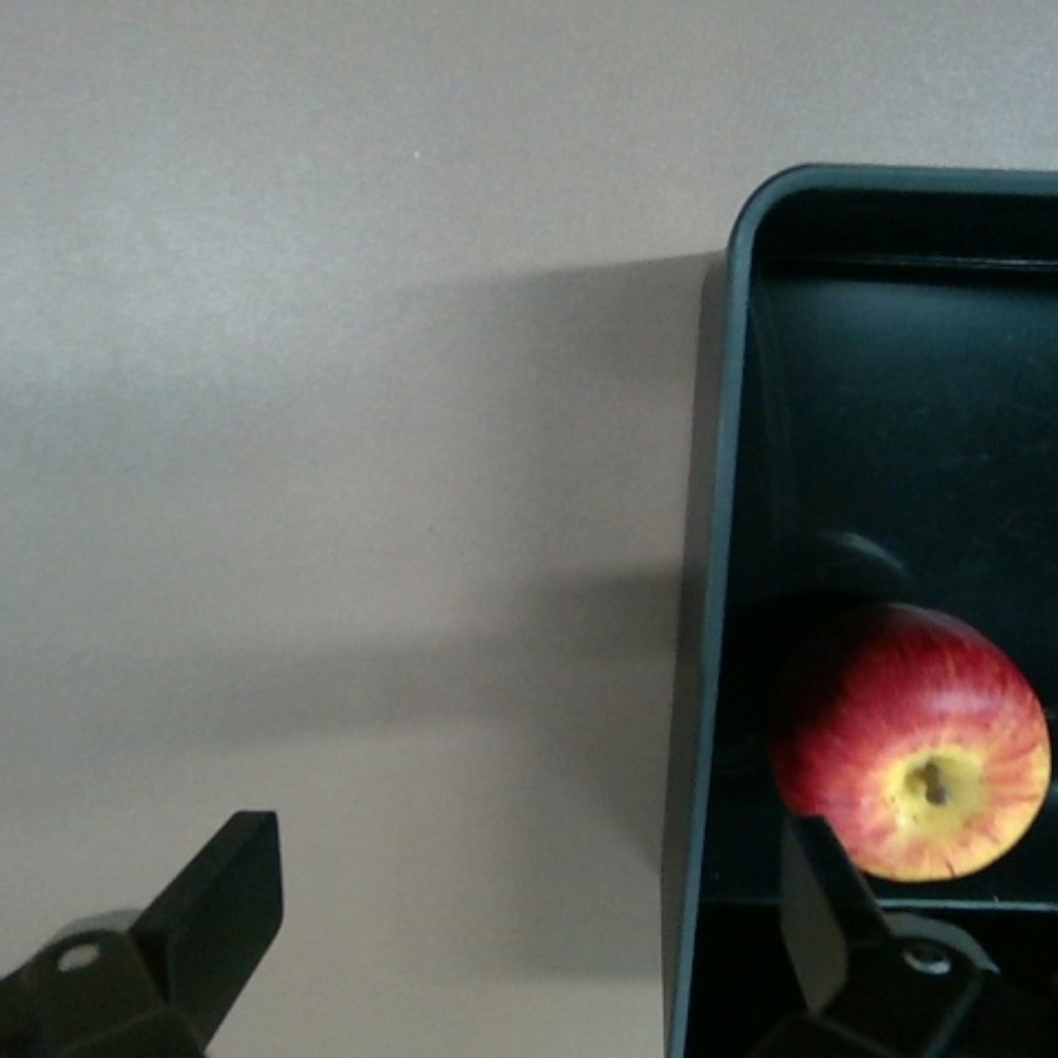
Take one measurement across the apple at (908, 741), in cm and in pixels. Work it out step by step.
True span ≈ 7.3 cm
Edges: (801, 652), (1021, 835)
Apparent span = √((1021 - 801)² + (835 - 652)²) = 286 px
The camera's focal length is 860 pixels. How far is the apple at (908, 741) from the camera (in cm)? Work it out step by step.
Distance from the camera = focal length · true span / apparent span = 860 · 7.3 / 286 = 22.0 cm
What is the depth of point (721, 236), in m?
0.246
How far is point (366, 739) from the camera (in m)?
0.291
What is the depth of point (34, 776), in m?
0.295
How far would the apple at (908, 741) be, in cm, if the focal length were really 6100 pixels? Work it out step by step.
Distance from the camera = focal length · true span / apparent span = 6100 · 7.3 / 286 = 155.7 cm
